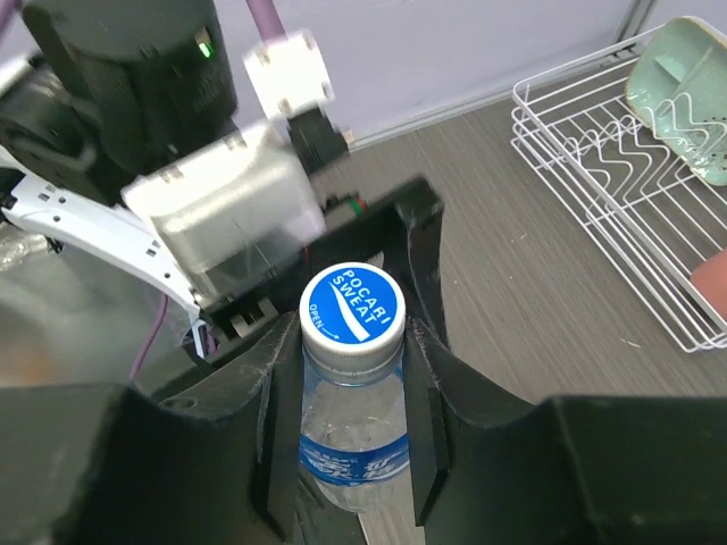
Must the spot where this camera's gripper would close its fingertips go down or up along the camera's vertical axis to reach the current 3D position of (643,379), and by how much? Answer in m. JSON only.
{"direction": "down", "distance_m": 0.107}

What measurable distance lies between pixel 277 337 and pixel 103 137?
0.453 ft

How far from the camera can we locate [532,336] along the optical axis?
54.5 cm

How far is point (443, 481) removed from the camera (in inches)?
3.06

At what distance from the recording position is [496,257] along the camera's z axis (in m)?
0.599

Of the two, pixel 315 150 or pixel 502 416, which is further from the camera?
pixel 315 150

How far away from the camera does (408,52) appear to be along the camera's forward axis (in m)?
0.675

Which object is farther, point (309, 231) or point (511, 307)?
point (511, 307)

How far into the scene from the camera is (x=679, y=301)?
21.27 inches

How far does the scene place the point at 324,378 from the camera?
13.1 cm

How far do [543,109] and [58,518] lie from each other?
0.787 meters

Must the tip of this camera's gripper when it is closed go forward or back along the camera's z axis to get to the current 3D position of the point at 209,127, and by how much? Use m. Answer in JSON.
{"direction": "forward", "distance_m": 0.042}

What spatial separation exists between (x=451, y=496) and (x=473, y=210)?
1.945 ft

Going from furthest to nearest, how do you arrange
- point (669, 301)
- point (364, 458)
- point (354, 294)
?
1. point (669, 301)
2. point (364, 458)
3. point (354, 294)

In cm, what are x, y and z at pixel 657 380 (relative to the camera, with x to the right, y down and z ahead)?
(33.8, 12.6, 51.0)

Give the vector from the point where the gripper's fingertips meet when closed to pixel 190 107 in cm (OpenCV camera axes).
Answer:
(-6.8, -8.4, 2.9)

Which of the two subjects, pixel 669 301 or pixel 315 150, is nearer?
pixel 315 150

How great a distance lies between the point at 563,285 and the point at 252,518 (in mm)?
568

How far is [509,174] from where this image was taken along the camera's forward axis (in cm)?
65.9

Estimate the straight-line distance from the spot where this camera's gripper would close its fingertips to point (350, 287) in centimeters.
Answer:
2.7

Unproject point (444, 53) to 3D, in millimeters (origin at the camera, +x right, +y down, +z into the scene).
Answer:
(126, -346, 702)

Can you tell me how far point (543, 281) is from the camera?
578 millimetres

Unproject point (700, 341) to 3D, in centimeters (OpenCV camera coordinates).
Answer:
(39.7, 8.2, 52.1)

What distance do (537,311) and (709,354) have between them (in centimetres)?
19.8

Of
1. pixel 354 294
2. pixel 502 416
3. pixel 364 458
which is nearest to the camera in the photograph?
pixel 502 416

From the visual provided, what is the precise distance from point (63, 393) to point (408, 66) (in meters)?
0.748

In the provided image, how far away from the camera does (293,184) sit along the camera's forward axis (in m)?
0.121
